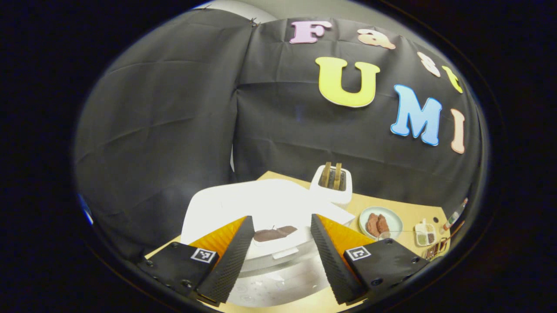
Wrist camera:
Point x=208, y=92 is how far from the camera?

roughly 66.3cm

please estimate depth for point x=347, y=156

roughly 69.0cm

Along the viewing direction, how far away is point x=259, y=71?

roughly 72.4cm

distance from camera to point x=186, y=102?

roughly 58.5cm

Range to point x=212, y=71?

roughly 60.9cm

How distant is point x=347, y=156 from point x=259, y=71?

roughly 80.8cm

